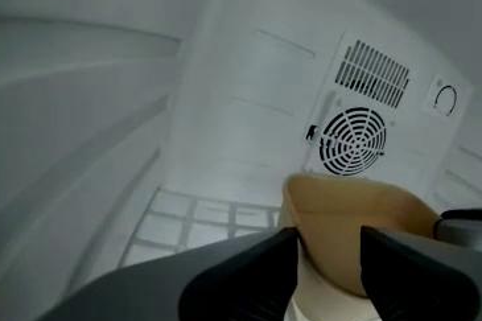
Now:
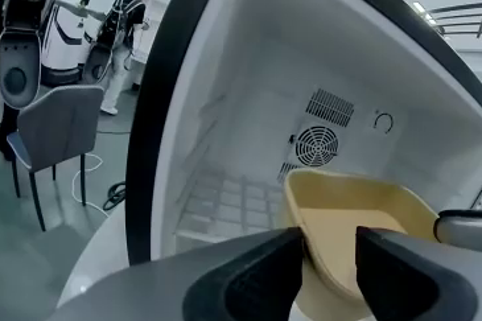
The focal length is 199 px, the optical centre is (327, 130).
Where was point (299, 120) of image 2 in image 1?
[324, 99]
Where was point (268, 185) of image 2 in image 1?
[273, 209]
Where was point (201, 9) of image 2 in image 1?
moved
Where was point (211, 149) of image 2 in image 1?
[168, 160]
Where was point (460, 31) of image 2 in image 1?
hidden
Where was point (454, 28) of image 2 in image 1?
hidden
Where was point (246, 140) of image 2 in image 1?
[229, 139]
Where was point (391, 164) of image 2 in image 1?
[451, 161]
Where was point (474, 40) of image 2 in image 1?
hidden
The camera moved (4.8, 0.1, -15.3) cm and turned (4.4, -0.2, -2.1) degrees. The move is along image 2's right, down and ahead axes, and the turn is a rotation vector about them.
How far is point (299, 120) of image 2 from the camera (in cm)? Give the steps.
In image 1: (324, 99)
Lens distortion: small
With the camera's turn undone = (324, 99) rotated by (-4.4, 0.2, 2.1) degrees = (326, 114)
Disparity in x = 326 - 299 = 27 px
Pixels from centre = 326 - 327 = -1 px
Depth = (focal length * move right - pixels from centre * move ahead) / disparity = (199 * 4.8 - (-1) * (-15.3)) / 27 = (955.2 - 15.3) / 27 = 939.9 / 27 = 34.8 cm
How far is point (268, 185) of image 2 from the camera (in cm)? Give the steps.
In image 1: (273, 209)
Lens distortion: too large to triangulate
Depth by eye: about 33.6 cm
